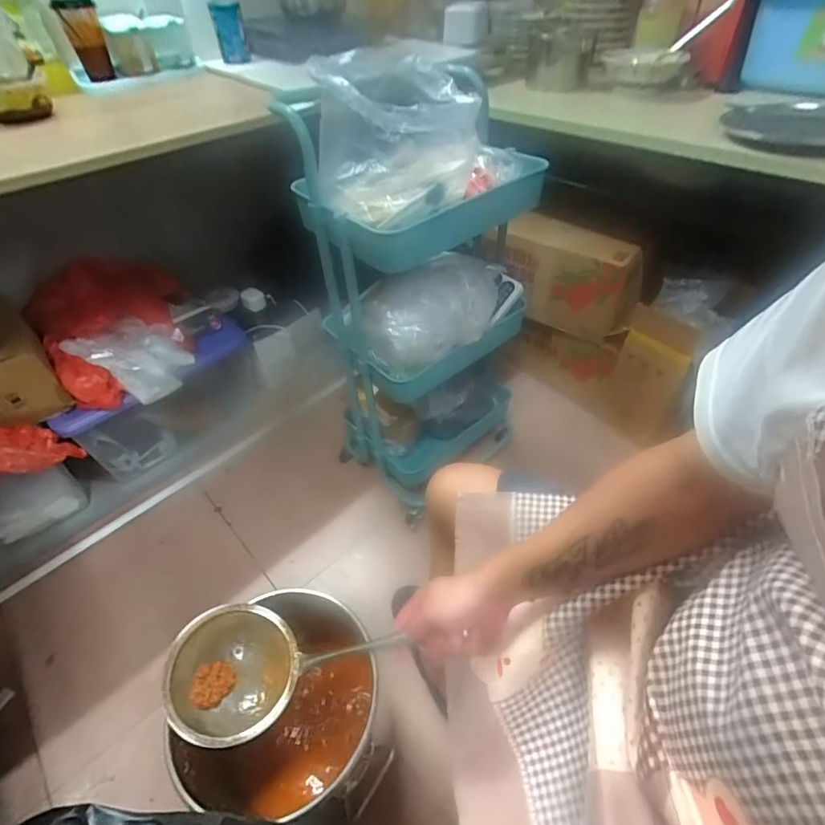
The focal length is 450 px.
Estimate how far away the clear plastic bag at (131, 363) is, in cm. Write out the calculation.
Edges: (65, 339), (157, 401)
Physical span ≈ 28.1 cm
Apparent span = √((157 − 65)² + (401 − 339)²) = 111 px
Distance = focal length × physical span / apparent span = 450 × 28.1 / 111 = 113.9 cm
